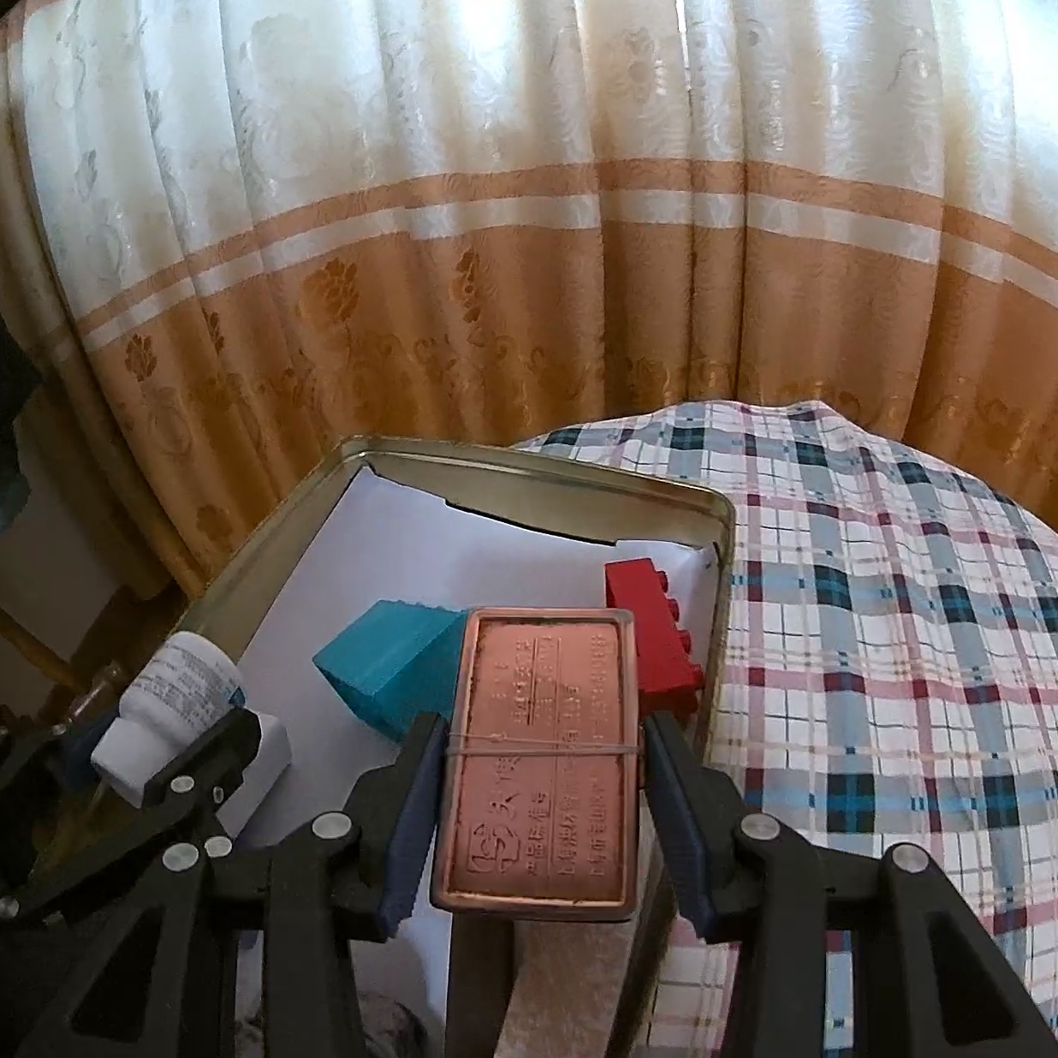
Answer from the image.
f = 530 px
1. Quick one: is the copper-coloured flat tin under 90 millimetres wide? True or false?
True.
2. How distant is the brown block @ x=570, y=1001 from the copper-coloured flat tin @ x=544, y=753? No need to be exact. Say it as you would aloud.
Sixty-three millimetres.
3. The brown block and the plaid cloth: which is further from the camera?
The plaid cloth.
